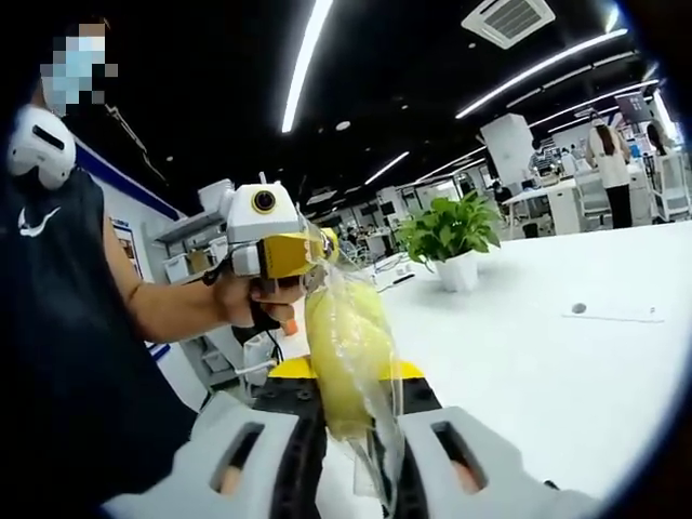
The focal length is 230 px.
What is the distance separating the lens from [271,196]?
8.78 inches

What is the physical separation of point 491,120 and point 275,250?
6.321m

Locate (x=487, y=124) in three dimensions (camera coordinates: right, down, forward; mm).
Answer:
(3500, -3275, 4229)

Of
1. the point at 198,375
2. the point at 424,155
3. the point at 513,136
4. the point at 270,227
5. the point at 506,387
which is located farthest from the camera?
the point at 424,155

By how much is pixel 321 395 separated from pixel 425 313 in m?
0.666

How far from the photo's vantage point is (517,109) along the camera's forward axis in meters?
3.490

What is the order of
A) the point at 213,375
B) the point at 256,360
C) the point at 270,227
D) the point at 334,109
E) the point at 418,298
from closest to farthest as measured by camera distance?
the point at 270,227, the point at 418,298, the point at 256,360, the point at 213,375, the point at 334,109

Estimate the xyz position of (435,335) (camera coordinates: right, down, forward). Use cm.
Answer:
(22.5, 20.6, 52.8)

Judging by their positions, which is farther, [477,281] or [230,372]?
[230,372]

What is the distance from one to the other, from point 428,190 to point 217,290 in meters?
5.914

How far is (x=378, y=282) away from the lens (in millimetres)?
1254

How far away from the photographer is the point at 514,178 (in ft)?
13.649

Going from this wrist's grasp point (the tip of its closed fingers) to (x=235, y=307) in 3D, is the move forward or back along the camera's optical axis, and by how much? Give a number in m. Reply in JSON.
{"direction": "forward", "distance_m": 0.119}

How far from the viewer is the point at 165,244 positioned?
7.631 ft

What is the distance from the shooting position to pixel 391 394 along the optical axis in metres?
0.072

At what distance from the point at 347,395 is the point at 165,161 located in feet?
11.774

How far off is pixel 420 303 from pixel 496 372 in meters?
0.463

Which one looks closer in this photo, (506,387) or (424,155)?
(506,387)

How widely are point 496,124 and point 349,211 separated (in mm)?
4607

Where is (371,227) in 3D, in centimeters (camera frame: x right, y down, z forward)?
(63.5, -73.9, 603.2)

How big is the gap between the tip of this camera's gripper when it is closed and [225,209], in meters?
0.204

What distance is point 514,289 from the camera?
1.764 feet

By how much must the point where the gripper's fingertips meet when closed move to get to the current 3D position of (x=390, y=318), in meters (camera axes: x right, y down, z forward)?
(0.136, 0.160, 0.620)

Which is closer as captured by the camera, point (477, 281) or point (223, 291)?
point (223, 291)

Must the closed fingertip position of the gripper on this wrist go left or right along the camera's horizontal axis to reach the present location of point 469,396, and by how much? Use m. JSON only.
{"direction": "right", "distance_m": 0.193}

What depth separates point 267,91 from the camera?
6.415 ft

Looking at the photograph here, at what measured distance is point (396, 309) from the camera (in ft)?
2.621
